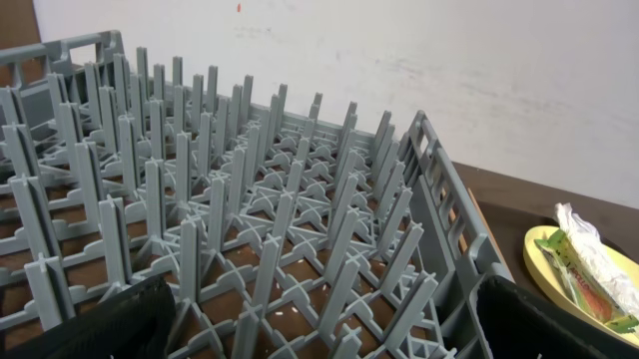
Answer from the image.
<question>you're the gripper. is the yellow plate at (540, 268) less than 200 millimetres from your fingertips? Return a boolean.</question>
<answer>false</answer>
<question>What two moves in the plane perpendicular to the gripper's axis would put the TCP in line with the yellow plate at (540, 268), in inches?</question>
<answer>right 10.3 inches, then down 7.5 inches</answer>
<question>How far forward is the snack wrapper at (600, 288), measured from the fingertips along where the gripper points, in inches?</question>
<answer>7.9 inches</answer>
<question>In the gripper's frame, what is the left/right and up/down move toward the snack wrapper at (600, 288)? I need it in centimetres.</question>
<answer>right 31.3 centimetres, then down 19.7 centimetres</answer>
